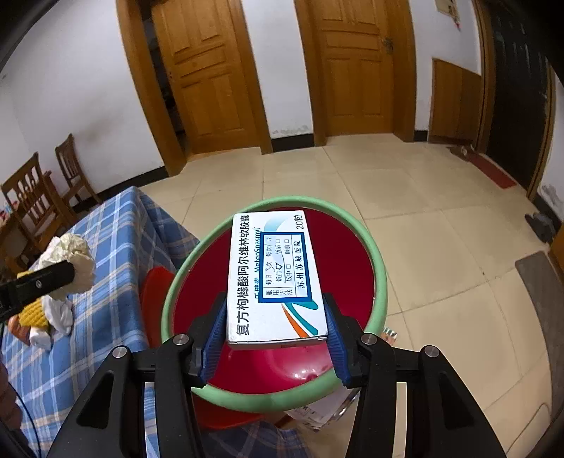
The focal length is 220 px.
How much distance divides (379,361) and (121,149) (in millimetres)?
2269

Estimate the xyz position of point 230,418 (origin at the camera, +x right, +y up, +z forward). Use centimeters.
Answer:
(-5.6, -21.2, 19.3)

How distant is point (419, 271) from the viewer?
742mm

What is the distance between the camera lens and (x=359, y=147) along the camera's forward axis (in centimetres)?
158.2

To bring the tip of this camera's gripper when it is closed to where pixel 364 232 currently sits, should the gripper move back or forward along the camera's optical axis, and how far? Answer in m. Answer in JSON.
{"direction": "forward", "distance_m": 0.079}

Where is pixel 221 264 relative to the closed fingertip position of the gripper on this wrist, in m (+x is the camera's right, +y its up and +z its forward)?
(-0.082, 0.003, 0.179)

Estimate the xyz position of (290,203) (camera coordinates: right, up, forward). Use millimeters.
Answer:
(16, 48, 275)

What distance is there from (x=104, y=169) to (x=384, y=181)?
2490 mm

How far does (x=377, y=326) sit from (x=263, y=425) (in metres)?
0.271

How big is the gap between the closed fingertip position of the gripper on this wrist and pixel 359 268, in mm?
140

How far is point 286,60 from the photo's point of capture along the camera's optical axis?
1163mm

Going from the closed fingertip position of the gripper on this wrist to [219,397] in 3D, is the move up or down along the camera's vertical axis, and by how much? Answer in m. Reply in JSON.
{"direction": "down", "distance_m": 0.080}

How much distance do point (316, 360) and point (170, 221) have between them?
1.566 ft

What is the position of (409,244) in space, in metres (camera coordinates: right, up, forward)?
(0.591, -0.014, 0.847)

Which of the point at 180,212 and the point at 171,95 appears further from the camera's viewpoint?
the point at 171,95

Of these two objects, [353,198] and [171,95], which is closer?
[353,198]

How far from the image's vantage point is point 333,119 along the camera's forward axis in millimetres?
1699

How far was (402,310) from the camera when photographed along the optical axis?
650mm

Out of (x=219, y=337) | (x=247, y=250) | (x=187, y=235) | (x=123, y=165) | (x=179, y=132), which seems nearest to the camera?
(x=219, y=337)

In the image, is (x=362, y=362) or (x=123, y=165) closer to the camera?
(x=362, y=362)

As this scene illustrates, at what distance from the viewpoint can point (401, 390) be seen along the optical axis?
45.8cm

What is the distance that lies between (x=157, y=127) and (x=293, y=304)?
1961mm

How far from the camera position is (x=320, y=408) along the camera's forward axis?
28.8 cm

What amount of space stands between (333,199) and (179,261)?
2.862 feet

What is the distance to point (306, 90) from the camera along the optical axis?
134.8 cm

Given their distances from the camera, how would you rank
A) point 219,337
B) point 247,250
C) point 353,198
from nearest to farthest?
point 219,337 → point 247,250 → point 353,198

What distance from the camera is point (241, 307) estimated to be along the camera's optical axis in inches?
3.94
